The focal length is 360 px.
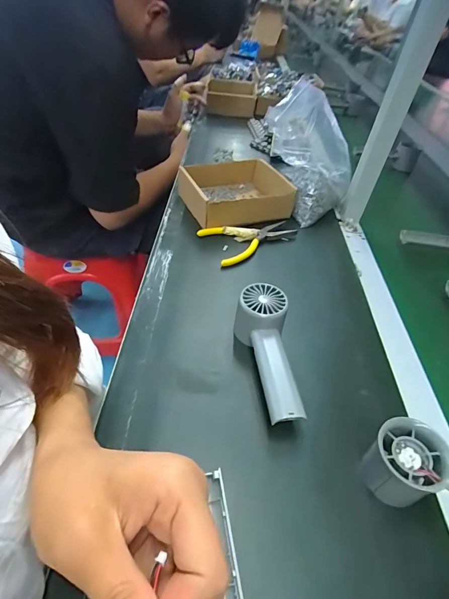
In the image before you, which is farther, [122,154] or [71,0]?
[122,154]

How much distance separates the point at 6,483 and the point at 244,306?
10.30 inches

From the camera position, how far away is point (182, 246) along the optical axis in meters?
0.547

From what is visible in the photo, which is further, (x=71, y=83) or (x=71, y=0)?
(x=71, y=83)

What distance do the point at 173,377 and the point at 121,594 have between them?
23.9 centimetres

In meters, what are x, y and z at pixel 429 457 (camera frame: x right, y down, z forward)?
(0.162, 0.126, 0.282)

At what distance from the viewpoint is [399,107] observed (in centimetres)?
48.9

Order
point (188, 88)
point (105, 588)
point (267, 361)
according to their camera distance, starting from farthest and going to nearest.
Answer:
point (188, 88) > point (267, 361) > point (105, 588)

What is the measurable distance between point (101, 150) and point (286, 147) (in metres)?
0.403

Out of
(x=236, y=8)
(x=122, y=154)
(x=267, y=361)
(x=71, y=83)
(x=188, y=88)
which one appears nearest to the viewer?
(x=267, y=361)

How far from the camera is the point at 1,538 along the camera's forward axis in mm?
167

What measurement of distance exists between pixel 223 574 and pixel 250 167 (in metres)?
0.654

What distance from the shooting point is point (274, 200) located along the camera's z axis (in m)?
0.583

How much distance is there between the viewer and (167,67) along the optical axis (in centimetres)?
130.8

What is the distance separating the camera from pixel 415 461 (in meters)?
0.283

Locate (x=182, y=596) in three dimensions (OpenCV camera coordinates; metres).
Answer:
(-0.015, 0.108, 0.129)

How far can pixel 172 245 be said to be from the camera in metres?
0.540

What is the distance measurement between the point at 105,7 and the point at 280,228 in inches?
18.75

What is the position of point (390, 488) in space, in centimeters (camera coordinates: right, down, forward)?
(13.9, 15.8, 29.7)

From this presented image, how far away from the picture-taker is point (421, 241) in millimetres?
583

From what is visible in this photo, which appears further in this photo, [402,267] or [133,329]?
[402,267]

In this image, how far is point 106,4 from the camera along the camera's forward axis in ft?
1.959

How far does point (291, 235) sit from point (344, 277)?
0.381 ft
